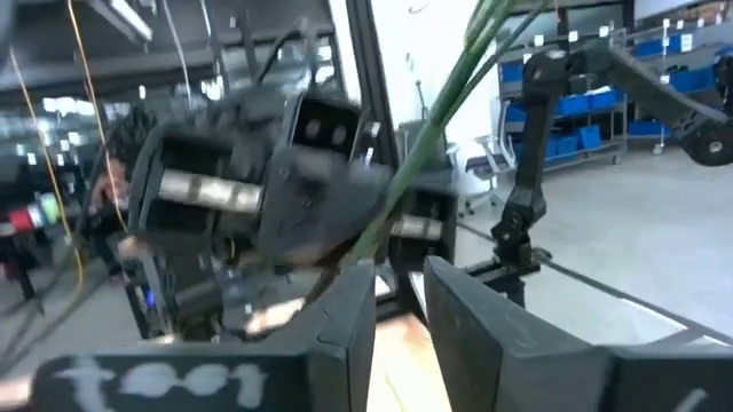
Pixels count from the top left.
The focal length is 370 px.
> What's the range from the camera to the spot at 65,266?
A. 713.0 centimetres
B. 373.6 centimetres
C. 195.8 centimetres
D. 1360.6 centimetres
B
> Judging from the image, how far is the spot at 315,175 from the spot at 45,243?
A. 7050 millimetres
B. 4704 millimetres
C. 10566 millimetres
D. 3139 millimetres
B
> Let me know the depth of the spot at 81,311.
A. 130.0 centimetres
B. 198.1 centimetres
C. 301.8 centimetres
C
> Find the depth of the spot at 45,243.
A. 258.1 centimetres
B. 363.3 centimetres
B
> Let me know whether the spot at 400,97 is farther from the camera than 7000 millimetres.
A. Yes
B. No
B
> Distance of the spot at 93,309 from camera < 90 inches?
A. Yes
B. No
B
